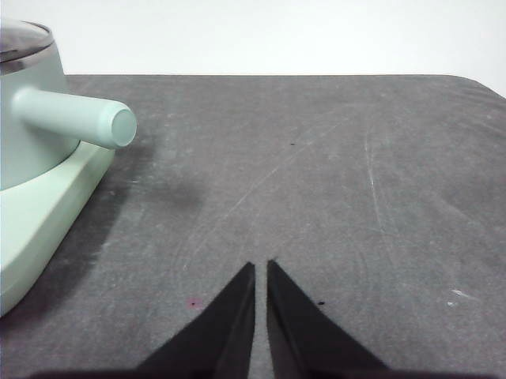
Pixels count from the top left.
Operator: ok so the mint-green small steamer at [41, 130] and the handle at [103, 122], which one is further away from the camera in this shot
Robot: the mint-green small steamer
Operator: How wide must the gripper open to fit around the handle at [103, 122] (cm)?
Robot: 2.7 cm
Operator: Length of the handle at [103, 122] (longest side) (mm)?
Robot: 87 mm
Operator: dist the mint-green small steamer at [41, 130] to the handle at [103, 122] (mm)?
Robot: 79 mm
